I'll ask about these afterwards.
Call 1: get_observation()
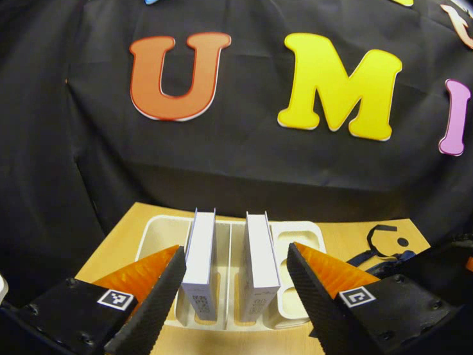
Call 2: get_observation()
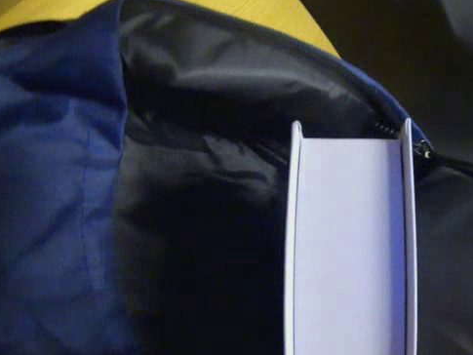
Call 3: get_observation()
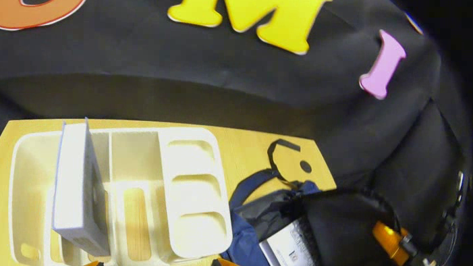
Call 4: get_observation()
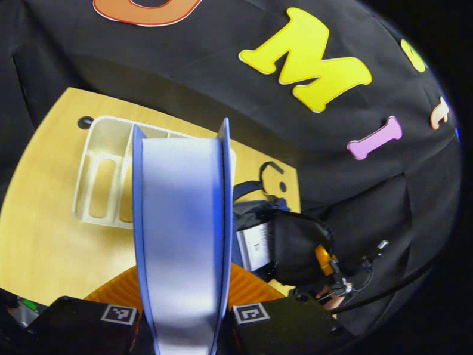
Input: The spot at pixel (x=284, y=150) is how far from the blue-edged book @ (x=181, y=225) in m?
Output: Looks like 0.786 m.
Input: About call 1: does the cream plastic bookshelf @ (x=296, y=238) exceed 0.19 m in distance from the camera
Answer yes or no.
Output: yes
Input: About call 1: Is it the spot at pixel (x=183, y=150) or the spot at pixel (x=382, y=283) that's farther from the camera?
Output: That would be the spot at pixel (x=183, y=150).
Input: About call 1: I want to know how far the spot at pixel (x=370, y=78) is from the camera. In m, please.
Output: That's 0.362 m.
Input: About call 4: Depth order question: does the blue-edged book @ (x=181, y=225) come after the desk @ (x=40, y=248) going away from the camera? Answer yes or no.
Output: no
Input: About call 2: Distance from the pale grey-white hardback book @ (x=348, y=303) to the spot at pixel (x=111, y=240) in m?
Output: Straight line: 0.107 m.
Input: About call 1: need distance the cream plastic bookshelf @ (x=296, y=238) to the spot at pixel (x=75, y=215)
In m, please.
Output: The distance is about 0.807 m.
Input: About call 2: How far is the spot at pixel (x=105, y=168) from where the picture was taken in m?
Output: Close to 0.127 m.
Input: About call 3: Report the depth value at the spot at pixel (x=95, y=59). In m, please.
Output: The camera is 0.376 m from the spot at pixel (x=95, y=59).
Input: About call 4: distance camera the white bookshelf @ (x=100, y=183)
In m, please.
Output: Maybe 0.391 m.
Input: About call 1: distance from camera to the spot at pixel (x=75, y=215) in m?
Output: 0.619 m.
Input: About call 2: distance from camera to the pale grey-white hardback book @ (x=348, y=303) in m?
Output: Looks like 0.080 m.
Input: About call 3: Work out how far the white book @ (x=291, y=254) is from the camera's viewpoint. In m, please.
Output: That's 0.402 m.
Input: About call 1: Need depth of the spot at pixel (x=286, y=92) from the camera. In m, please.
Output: I'd say 0.419 m.
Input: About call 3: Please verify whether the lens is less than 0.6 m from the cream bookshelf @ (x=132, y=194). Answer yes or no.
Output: yes
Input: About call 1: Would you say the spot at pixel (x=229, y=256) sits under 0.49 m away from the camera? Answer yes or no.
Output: yes
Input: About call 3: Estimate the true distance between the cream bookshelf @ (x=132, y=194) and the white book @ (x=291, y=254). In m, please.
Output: The distance is about 0.387 m.
